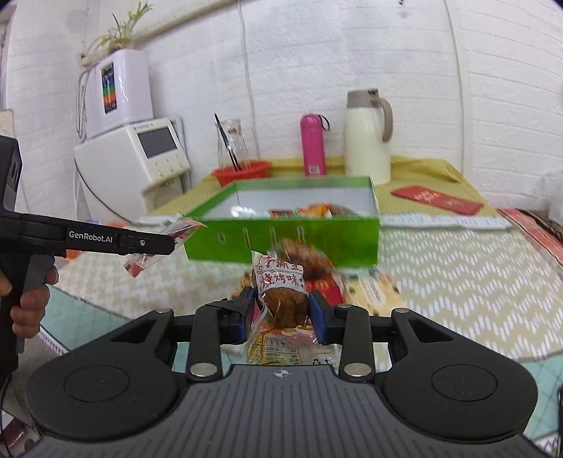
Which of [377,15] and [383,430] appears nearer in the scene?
[383,430]

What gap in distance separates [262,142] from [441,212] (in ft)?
1.94

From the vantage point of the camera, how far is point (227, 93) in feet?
2.58

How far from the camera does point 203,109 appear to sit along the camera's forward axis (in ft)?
2.73

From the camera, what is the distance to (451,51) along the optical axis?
0.52 metres

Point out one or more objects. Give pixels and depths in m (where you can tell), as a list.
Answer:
- red-lettered label [281,282]: 0.134 m
- red envelope [436,198]: 0.511 m
- green box [316,242]
- white appliance [140,158]: 0.711 m

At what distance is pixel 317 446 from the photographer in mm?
34

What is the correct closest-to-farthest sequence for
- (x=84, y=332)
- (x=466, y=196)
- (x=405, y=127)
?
(x=84, y=332) → (x=466, y=196) → (x=405, y=127)

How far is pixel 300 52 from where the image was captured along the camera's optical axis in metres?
0.67

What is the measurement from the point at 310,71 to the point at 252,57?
197 mm

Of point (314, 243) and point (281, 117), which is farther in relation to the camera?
point (281, 117)

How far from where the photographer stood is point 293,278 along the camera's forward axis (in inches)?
5.41

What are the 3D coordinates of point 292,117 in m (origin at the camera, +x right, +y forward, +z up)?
(0.031, 0.765, 0.346)

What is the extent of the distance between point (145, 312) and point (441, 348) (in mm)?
310

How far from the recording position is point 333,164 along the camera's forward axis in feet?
2.53

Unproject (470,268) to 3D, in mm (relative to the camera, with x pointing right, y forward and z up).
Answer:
(240, 271, -51)

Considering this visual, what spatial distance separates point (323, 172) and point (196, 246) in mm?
481

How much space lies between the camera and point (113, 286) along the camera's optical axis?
335 mm
